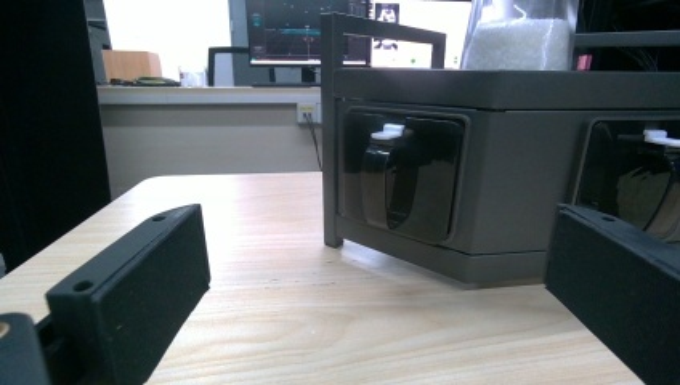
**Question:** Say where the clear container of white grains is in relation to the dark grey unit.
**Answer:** On top of it

**Question:** Work out how far pixel (514, 119) is from the camera's viewpoint.
**Answer:** 0.192 metres

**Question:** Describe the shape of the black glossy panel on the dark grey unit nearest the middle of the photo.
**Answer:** Rectangular with rounded corners

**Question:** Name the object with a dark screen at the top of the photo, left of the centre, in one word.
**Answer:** Monitor

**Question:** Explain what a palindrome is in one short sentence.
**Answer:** A palindrome is a word or phrase that reads the same forwards and backwards.

